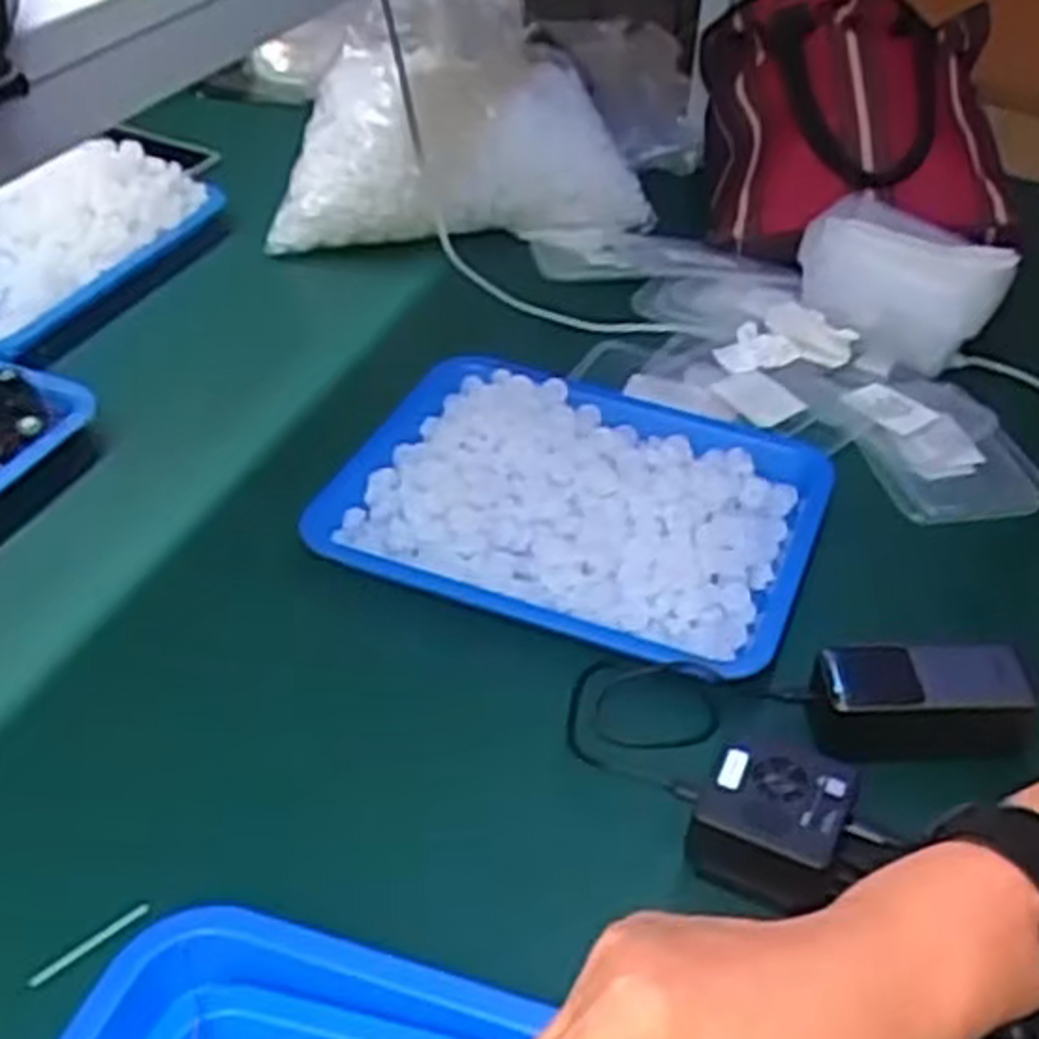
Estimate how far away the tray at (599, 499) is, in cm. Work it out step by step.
Endpoints: (356, 451), (804, 578)
Physical size: about 32.8 cm
Apparent size = sqrt((804 - 356)^2 + (578 - 451)^2) = 466 px
Focal length: about 1230 px
Depth = focal length * physical size / apparent size = 1230 * 32.8 / 466 = 86.6 cm
